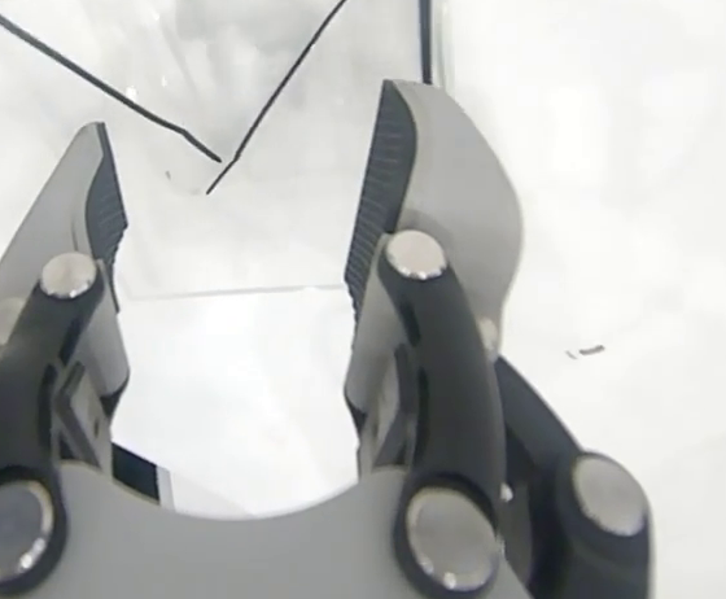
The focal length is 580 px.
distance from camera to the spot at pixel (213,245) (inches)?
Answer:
7.8 in
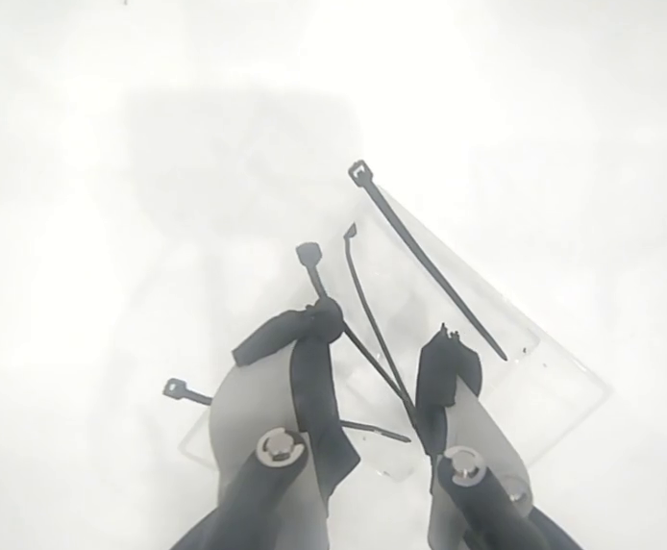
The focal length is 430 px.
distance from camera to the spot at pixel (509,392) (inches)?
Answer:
6.4 in
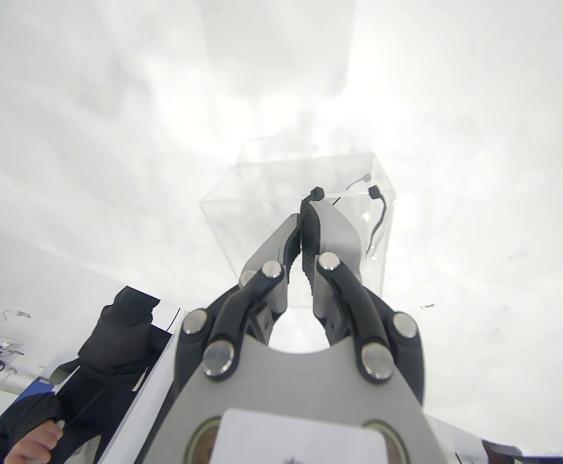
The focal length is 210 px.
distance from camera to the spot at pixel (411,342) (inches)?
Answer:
2.6 in
